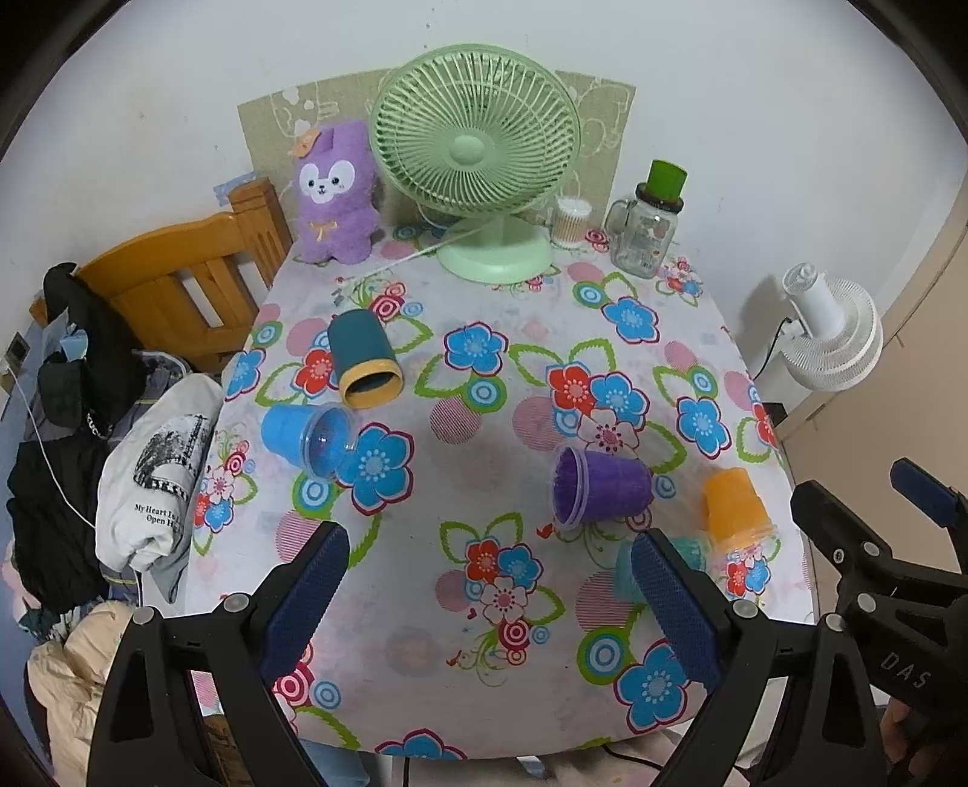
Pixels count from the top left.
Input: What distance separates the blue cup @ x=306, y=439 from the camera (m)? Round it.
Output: Around 0.30 m
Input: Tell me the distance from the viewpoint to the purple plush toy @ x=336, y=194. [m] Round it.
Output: Around 0.42 m
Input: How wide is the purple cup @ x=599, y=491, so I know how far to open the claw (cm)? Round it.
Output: Around 6 cm
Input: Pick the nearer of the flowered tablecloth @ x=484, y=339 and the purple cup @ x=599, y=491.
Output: The purple cup
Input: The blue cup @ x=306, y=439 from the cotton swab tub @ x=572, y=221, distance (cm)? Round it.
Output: Around 48 cm
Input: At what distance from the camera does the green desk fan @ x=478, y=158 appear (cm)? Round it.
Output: Around 30 cm
